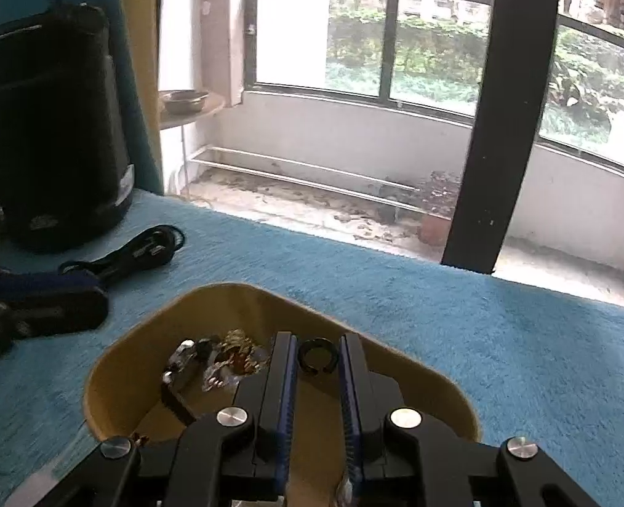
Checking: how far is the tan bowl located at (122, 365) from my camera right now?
The tan bowl located at (122, 365) has a depth from the camera of 16.3 centimeters.
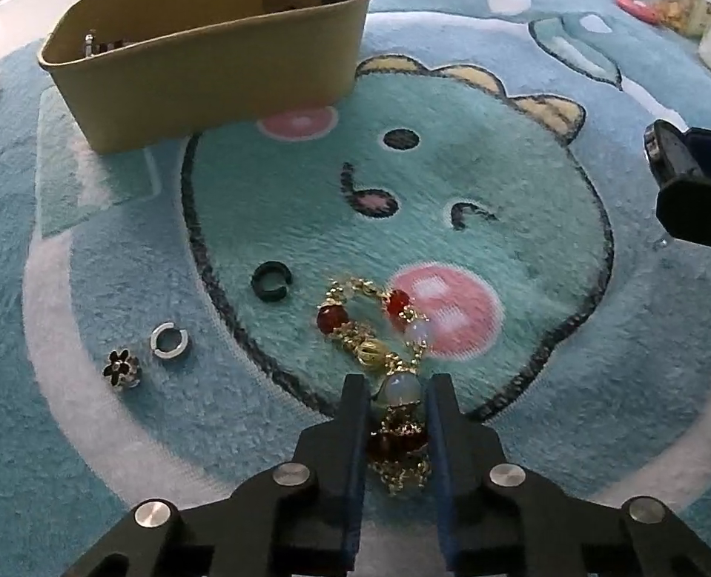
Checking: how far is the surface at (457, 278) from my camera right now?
The surface at (457, 278) has a depth from the camera of 15.2 centimeters.
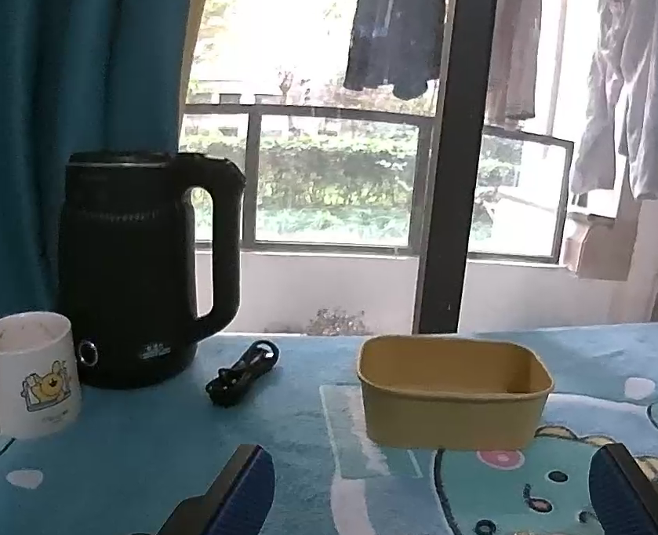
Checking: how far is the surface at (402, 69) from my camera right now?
The surface at (402, 69) has a depth from the camera of 130.7 centimeters.
